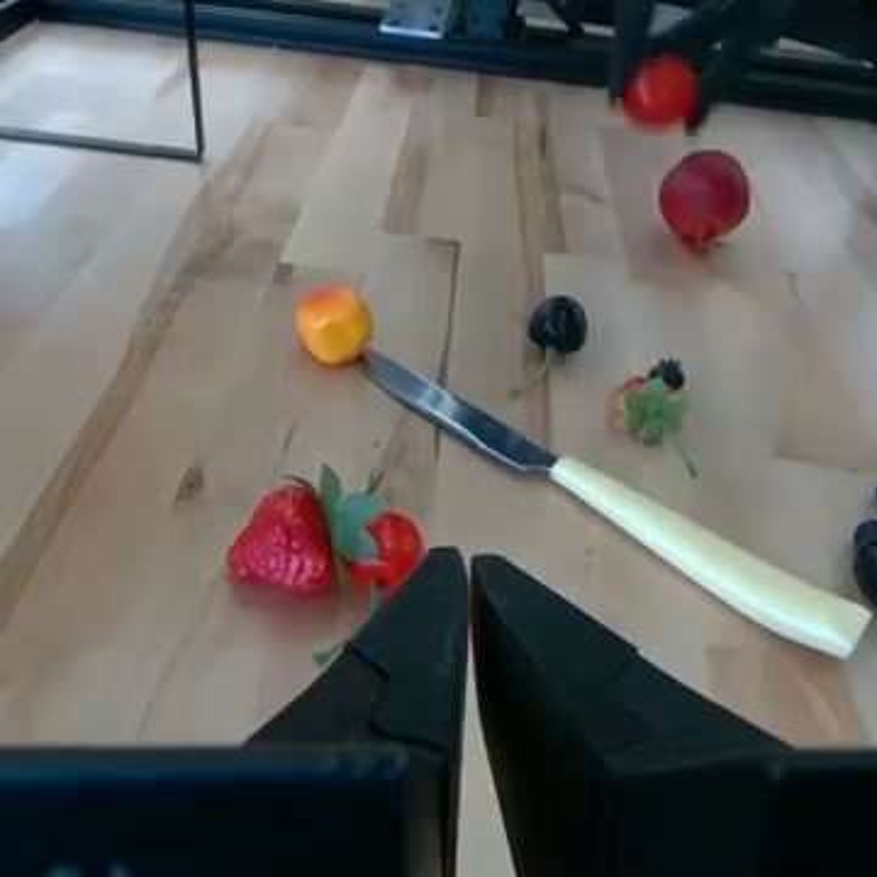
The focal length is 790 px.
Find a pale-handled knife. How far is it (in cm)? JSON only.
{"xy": [792, 607], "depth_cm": 24.1}
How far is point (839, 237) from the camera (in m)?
0.46
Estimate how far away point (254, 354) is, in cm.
33.1
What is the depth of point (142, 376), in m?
0.31
